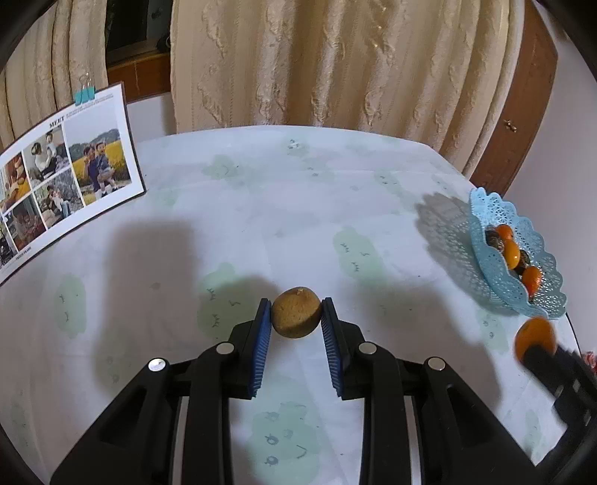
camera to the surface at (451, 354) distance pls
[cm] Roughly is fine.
14 cm
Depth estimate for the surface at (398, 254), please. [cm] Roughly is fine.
21 cm
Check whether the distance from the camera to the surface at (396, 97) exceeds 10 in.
Yes
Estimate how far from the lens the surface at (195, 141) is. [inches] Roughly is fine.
11 in
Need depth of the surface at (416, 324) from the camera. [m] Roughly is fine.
0.16 m
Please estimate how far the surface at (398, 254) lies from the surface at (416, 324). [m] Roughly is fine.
0.07 m
